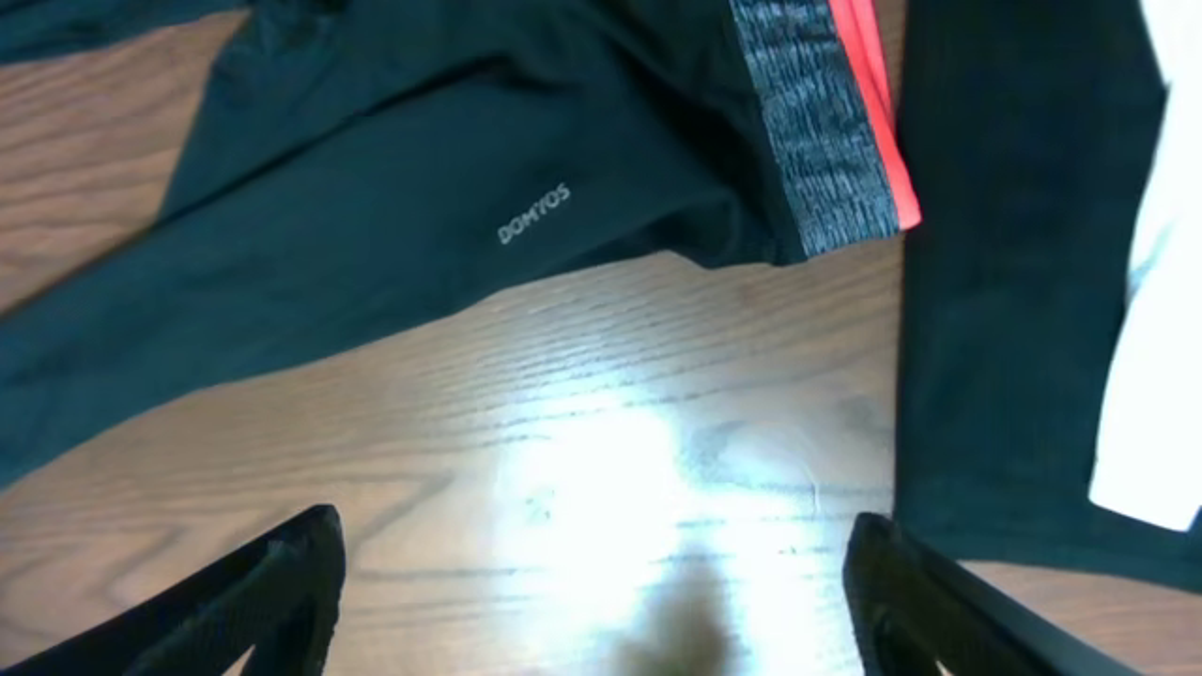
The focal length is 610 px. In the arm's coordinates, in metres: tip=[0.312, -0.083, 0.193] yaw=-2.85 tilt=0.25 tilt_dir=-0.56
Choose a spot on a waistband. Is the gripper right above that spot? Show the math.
Waistband: at (810, 130)
Going straight down, the gripper lands at: (668, 305)
Error right in the image ≈ 0.057 m
Error up in the image ≈ 0.079 m
Image right, in the arm's axes = (cos(yaw), sin(yaw)) = (cos(-2.85), sin(-2.85)) = (-0.958, -0.287)
Image up, in the arm's axes = (-sin(yaw), cos(yaw)) = (0.287, -0.958)
Move = error right * image right + error up * image up = 0.057 * (-0.958, -0.287) + 0.079 * (0.287, -0.958) = (-0.032, -0.092) m
Goal = tip + move = (0.312, -0.083) + (-0.032, -0.092) = (0.280, -0.175) m
Length of the move = sqrt((-0.032)^2 + (-0.092)^2) = 0.097 m
Lined up (within 0.02 m)? 0.097 >= 0.02, so no
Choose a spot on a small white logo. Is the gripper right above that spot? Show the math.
Small white logo: at (532, 213)
Going straight down, the gripper lands at: (668, 305)
Error right in the image ≈ -0.064 m
Error up in the image ≈ 0.043 m
Image right, in the arm's axes = (cos(yaw), sin(yaw)) = (cos(-2.85), sin(-2.85)) = (-0.958, -0.287)
Image up, in the arm's axes = (-sin(yaw), cos(yaw)) = (0.287, -0.958)
Move = error right * image right + error up * image up = -0.064 * (-0.958, -0.287) + 0.043 * (0.287, -0.958) = (0.074, -0.023) m
Goal = tip + move = (0.312, -0.083) + (0.074, -0.023) = (0.386, -0.106) m
Length of the move = sqrt(0.074^2 + (-0.023)^2) = 0.077 m
Lined up (within 0.02 m)? 0.077 >= 0.02, so no
